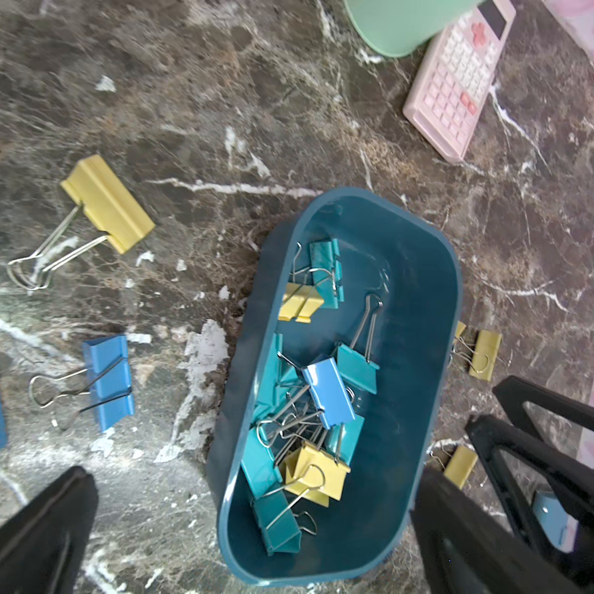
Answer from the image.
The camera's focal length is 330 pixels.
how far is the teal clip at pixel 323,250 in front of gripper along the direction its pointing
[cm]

19 centimetres

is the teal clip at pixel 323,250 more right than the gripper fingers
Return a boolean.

true

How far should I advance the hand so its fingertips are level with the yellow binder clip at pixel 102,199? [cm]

13 centimetres

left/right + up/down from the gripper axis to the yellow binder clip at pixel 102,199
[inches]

left 3 inches, up 2 inches

